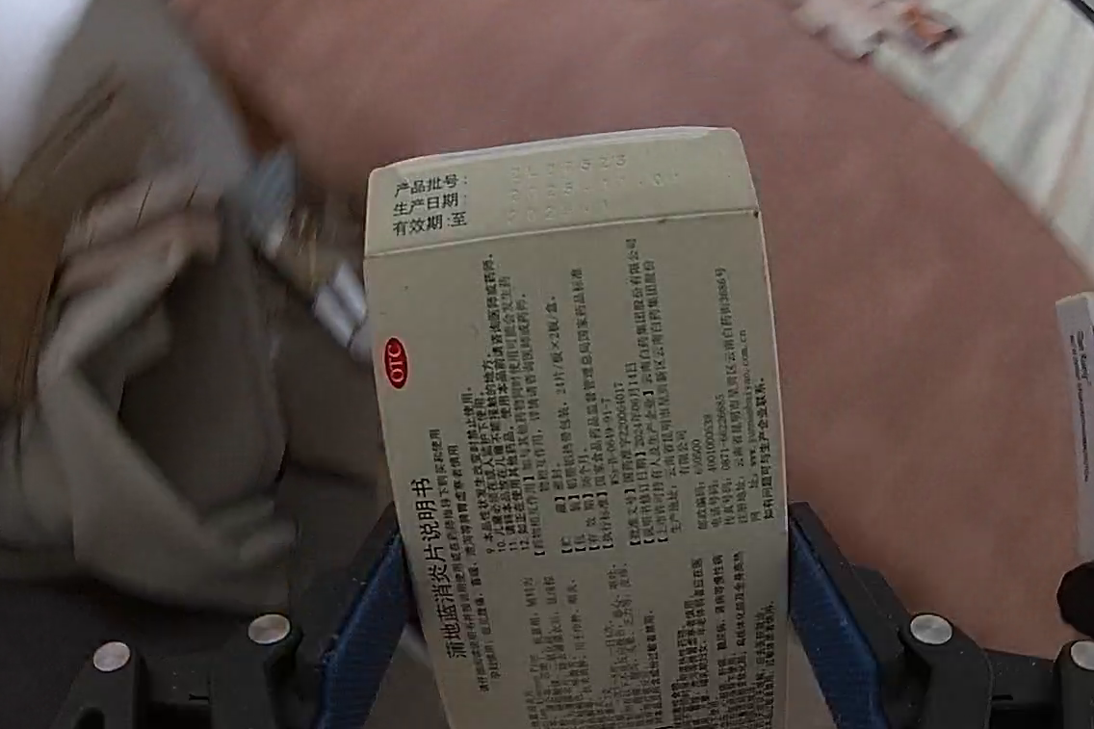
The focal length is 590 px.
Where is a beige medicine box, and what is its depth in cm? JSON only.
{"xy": [574, 430], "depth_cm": 9.7}
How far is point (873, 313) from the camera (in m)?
0.292
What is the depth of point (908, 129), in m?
0.335
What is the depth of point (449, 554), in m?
0.097
